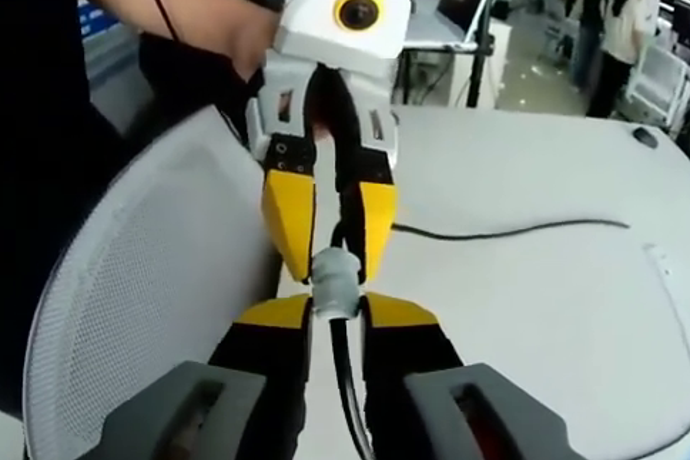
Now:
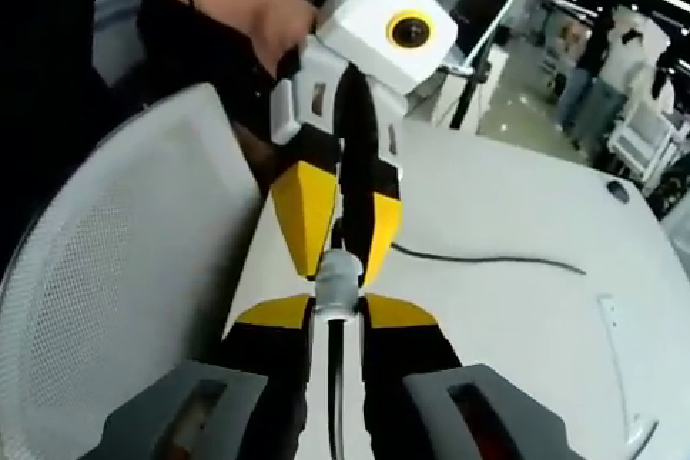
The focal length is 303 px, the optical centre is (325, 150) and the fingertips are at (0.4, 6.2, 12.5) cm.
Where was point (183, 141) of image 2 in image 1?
[198, 165]
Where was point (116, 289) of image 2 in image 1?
[152, 313]
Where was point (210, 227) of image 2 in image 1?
[242, 241]
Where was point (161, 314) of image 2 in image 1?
[202, 331]
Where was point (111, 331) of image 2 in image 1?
[152, 353]
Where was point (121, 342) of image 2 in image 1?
[163, 363]
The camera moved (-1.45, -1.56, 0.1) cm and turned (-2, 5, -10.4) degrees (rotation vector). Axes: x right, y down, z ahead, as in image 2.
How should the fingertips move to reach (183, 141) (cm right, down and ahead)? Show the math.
In image 1: (198, 165)
Lens distortion: too large to triangulate
Estimated depth ≈ 31.9 cm
Right of the camera ≈ -16.3 cm
Down from the camera ≈ -1.0 cm
Offset = (right, down, depth) - fingertips = (-16.3, -1.0, 31.9) - (0.4, 6.2, 12.5) = (-16.7, -7.2, 19.4) cm
Between the fingers? no
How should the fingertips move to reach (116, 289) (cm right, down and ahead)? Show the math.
In image 1: (152, 313)
Lens distortion: too large to triangulate
Estimated depth ≈ 20.3 cm
Right of the camera ≈ -19.0 cm
Down from the camera ≈ 12.6 cm
Offset = (right, down, depth) - fingertips = (-19.0, 12.6, 20.3) - (0.4, 6.2, 12.5) = (-19.4, 6.4, 7.8) cm
Between the fingers? no
